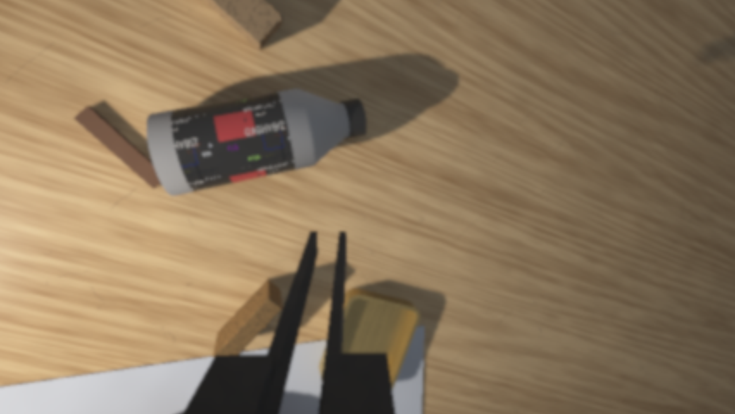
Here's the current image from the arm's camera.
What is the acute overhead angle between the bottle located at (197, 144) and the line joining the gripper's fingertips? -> 9°
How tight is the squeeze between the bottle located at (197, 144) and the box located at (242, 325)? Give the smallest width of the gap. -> 93 mm
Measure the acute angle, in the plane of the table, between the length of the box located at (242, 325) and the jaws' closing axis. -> 44°
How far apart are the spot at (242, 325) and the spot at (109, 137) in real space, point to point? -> 172 mm
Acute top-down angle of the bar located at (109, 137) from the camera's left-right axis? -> 49°
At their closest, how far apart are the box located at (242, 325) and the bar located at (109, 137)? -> 118 mm
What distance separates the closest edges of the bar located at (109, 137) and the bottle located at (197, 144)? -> 8 mm
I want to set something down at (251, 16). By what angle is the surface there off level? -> 0°
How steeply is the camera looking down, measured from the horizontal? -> 69°
